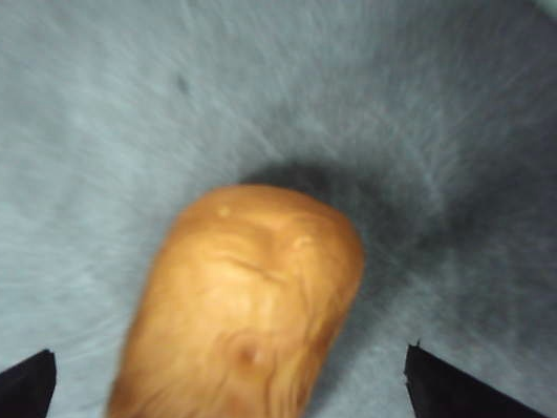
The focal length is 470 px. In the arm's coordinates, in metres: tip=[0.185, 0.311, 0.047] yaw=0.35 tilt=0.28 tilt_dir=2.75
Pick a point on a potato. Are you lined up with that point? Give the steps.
Potato: pixel (255, 278)
Spot straight below the gripper: (233, 364)
Error right in the image ≈ 0.008 m
Error up in the image ≈ 0.029 m
Image right, in the arm's axes = (cos(yaw), sin(yaw)) = (cos(0.35), sin(0.35)) = (0.939, 0.343)
Image up, in the arm's axes = (-sin(yaw), cos(yaw)) = (-0.343, 0.939)
Move = error right * image right + error up * image up = 0.008 * (0.939, 0.343) + 0.029 * (-0.343, 0.939) = (-0.002, 0.030) m
Target = tip + move = (0.185, 0.311) + (-0.002, 0.030) = (0.183, 0.341) m
Distance to move = sqrt((-0.002)^2 + 0.030^2) = 0.030 m
Lined up (within 0.02 m)? 0.030 >= 0.02, so no
